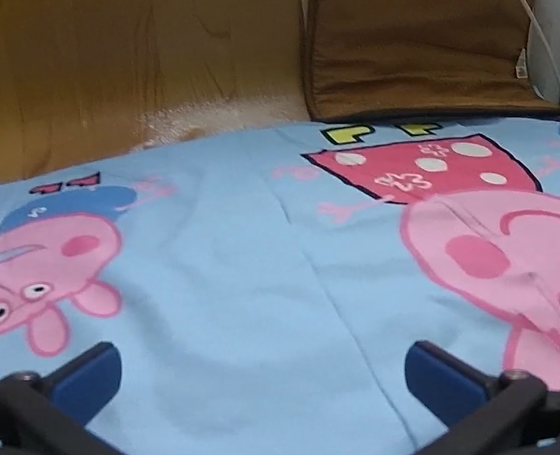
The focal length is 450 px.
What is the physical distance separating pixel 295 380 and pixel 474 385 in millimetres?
120

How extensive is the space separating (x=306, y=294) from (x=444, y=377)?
14.7cm

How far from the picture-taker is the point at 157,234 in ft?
1.057

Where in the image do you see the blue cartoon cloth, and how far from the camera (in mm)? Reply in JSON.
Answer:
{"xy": [234, 249], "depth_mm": 301}

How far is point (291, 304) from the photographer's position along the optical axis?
0.827ft

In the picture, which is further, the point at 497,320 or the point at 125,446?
the point at 497,320

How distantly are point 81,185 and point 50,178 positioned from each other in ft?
0.190

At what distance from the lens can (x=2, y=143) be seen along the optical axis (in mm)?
467

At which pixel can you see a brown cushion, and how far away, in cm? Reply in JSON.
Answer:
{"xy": [417, 17], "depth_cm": 54.0}

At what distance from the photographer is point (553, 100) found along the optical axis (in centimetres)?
65.0

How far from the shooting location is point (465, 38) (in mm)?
576

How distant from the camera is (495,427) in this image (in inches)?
2.71

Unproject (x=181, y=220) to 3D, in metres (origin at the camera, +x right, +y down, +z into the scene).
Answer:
(-0.074, -0.005, 0.337)

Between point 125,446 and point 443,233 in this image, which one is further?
point 443,233

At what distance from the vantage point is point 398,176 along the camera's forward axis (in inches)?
15.10

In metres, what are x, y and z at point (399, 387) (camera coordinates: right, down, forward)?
(0.057, 0.075, 0.200)

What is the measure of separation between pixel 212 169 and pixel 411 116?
0.821ft

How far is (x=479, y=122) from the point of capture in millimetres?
499

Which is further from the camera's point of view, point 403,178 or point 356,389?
point 403,178
